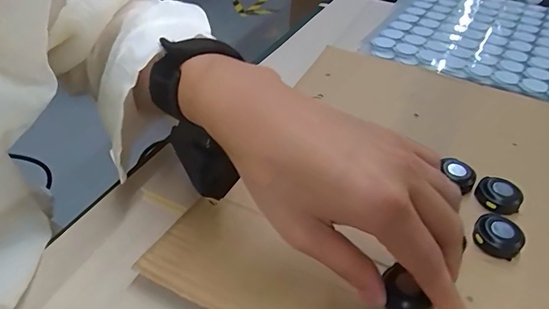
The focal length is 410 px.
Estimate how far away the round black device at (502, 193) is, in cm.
30.4
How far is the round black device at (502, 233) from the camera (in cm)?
27.8
